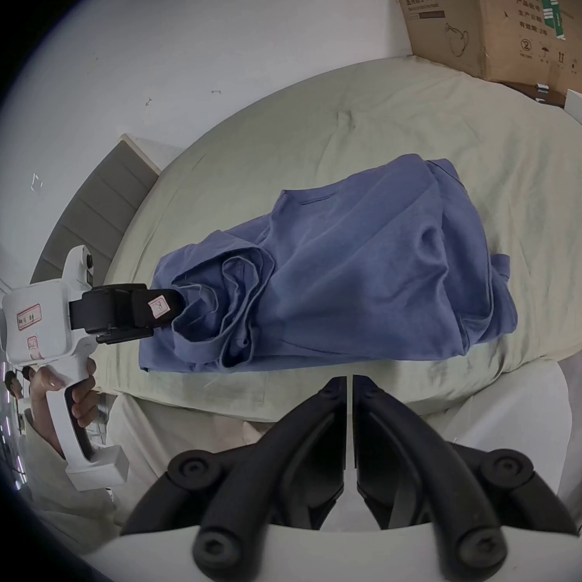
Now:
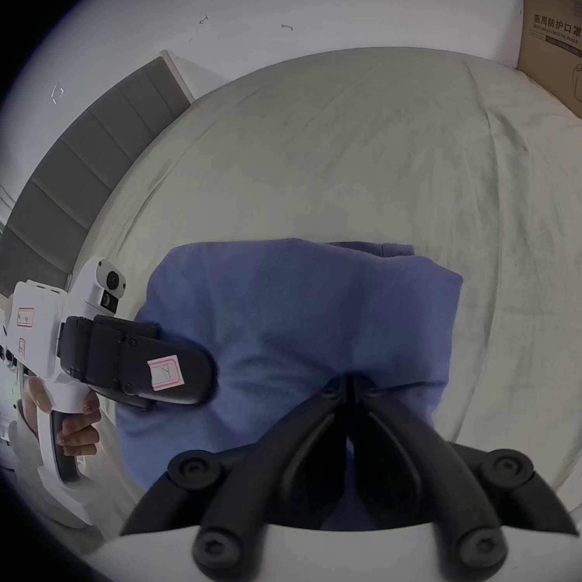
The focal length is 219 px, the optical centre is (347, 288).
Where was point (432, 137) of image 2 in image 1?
[291, 153]
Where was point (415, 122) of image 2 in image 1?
[285, 148]
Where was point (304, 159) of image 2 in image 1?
[225, 196]
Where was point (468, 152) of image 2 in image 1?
[311, 151]
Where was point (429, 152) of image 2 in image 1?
[286, 164]
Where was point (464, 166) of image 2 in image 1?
[304, 162]
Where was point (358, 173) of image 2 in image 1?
[248, 192]
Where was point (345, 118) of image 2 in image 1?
[248, 162]
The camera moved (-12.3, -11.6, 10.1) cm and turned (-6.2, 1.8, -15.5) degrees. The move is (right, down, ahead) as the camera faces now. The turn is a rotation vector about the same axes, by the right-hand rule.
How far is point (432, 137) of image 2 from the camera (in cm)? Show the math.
Same point in image 1: (291, 153)
Lens distortion: too large to triangulate
Estimated depth ≈ 18.3 cm
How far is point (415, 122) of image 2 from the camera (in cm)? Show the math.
Same point in image 1: (285, 148)
Lens distortion: too large to triangulate
Estimated depth ≈ 19.8 cm
